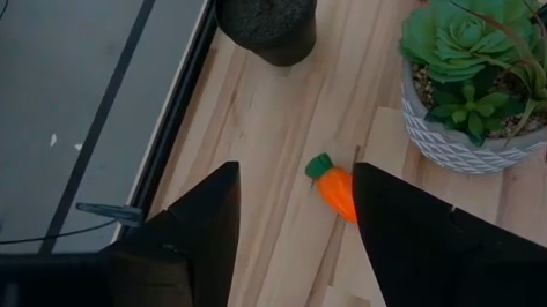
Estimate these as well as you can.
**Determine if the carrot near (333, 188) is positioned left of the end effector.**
no

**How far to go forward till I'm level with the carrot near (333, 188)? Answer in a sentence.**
Along the tool axis, the carrot near (333, 188) sits beyond the tool tip by 24.1 cm.

